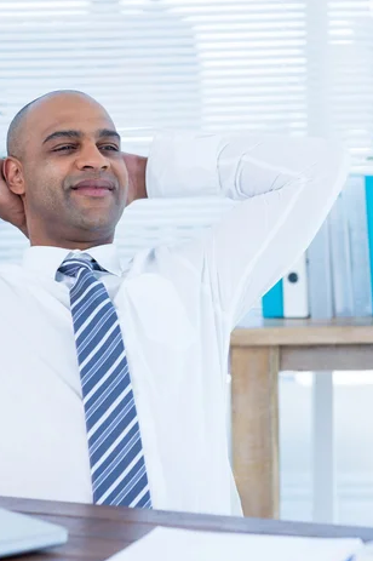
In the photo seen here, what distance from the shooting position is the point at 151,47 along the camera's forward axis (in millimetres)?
3542

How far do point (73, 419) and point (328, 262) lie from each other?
4.49 feet

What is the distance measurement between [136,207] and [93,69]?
480 mm

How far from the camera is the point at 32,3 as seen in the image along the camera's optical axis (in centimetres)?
358

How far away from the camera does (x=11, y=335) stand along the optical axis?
193cm

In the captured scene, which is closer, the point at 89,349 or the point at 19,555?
the point at 19,555

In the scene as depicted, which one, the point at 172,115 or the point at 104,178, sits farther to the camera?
the point at 172,115

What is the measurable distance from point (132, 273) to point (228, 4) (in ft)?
5.52

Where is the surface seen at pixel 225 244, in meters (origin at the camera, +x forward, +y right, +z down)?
(2.07, 0.07, -0.07)

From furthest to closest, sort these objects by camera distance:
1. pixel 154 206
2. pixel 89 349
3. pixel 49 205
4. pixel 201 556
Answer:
pixel 154 206 > pixel 49 205 > pixel 89 349 > pixel 201 556

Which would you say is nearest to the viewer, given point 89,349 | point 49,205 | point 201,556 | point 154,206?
point 201,556

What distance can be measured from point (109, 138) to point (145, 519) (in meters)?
1.20

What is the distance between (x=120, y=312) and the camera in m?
1.95

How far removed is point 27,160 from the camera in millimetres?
2245

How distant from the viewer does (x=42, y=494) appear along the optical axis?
1828mm

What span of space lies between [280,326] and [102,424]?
1.01 metres

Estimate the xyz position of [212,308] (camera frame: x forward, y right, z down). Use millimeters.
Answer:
(2006, 48, 51)

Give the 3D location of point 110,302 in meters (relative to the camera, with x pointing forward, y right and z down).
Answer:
(1.91, -0.13, 0.04)

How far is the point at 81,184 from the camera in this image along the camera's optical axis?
2151 mm

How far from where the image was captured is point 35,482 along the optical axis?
183cm

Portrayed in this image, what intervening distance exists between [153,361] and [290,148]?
60 centimetres

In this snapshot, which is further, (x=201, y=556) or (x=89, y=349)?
(x=89, y=349)

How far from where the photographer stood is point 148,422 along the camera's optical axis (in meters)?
1.84
